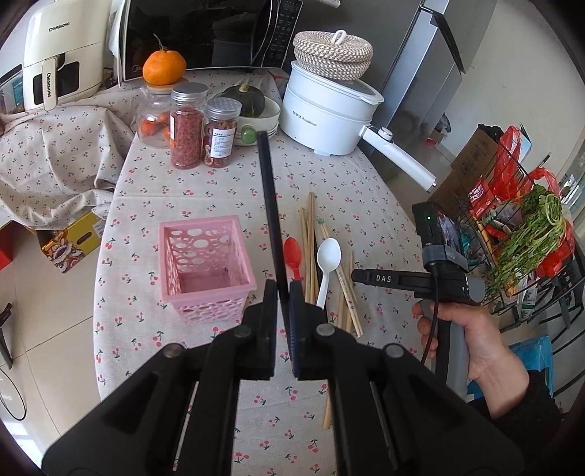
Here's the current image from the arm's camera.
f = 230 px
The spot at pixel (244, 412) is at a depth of 0.179 m.
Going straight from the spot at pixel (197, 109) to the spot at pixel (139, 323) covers 0.307 m.
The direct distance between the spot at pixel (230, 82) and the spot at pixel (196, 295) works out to 0.619 m.
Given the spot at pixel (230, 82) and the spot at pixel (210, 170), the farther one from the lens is the spot at pixel (230, 82).
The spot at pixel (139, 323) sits 0.205 m from the camera.
